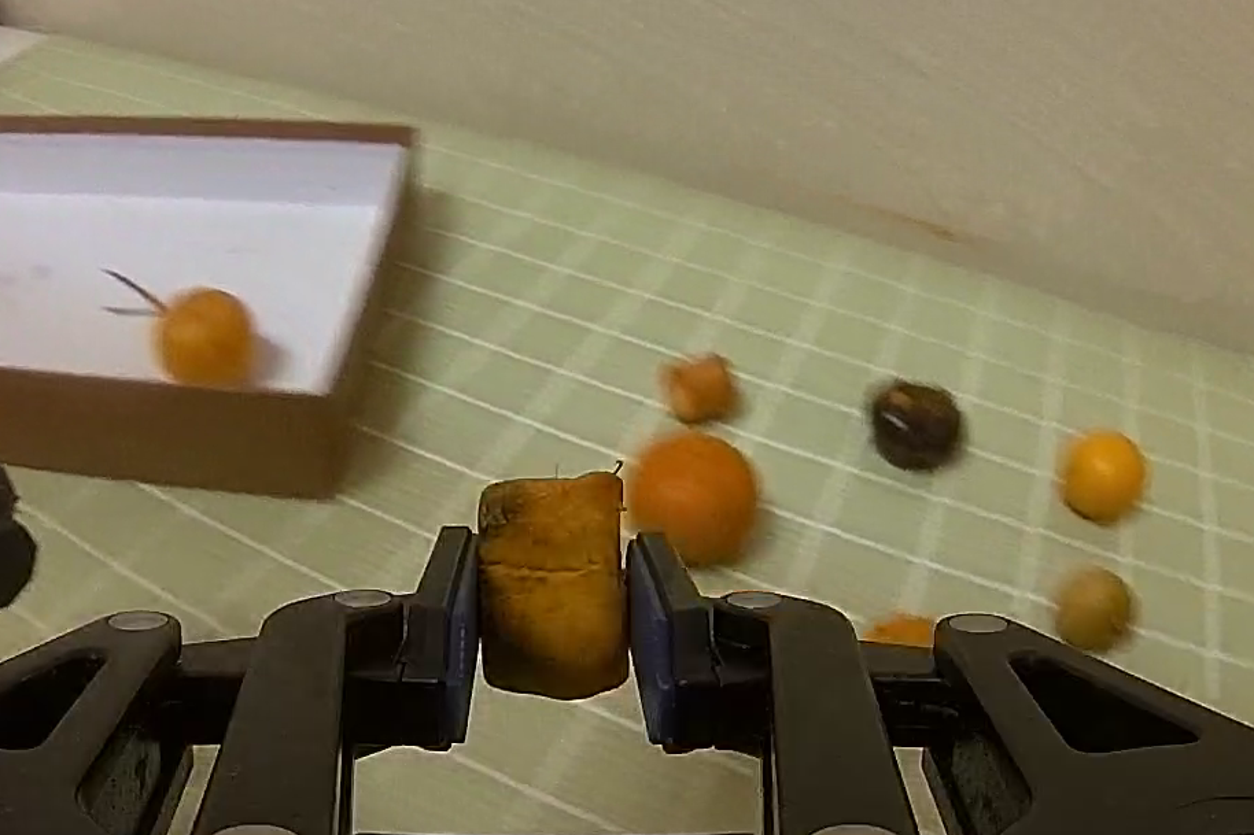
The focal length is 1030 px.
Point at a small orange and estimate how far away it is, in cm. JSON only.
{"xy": [696, 490], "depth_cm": 31.1}
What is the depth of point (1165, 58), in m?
0.42
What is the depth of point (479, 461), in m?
0.36
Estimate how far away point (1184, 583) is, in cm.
31.8
